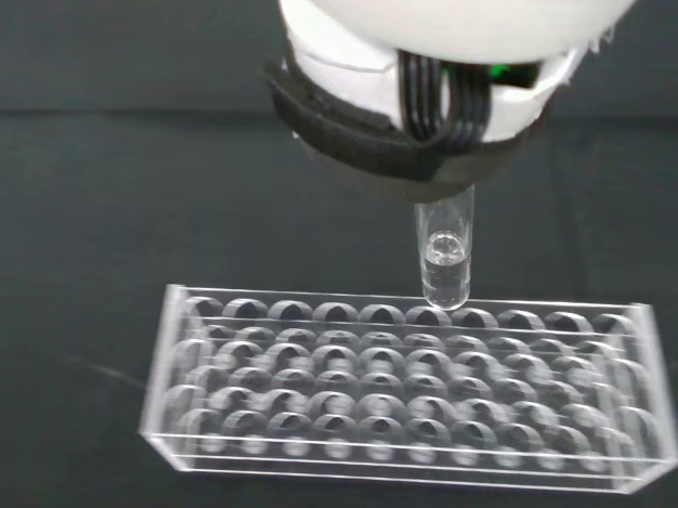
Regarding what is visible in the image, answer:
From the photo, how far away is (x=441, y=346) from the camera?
1.363 ft

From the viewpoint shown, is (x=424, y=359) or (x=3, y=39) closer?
(x=424, y=359)

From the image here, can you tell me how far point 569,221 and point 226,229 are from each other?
0.241 metres

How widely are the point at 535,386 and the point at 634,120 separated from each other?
240mm

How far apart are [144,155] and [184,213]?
0.065m

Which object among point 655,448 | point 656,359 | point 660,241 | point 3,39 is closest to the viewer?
point 655,448

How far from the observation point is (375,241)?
46.2 cm

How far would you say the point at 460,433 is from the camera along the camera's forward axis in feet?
1.273

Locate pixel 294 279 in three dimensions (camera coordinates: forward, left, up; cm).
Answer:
(44.8, 3.1, -1.8)

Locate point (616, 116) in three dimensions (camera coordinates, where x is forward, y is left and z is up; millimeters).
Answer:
(515, -215, 107)

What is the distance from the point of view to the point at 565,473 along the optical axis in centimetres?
37.5

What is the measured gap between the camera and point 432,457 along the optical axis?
0.382 metres

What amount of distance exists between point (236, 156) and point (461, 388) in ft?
0.790

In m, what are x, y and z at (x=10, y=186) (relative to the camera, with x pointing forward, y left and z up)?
(0.493, 0.241, 0.049)

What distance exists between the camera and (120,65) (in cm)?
54.9

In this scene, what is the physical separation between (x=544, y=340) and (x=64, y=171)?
362 mm

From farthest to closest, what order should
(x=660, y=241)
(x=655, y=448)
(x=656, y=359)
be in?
1. (x=660, y=241)
2. (x=656, y=359)
3. (x=655, y=448)

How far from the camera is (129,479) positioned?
0.383m

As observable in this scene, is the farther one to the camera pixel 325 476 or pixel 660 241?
pixel 660 241

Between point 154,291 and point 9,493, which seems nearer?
point 9,493

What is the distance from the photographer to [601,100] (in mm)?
522

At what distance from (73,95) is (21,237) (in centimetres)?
13.4

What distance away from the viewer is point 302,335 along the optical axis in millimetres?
421
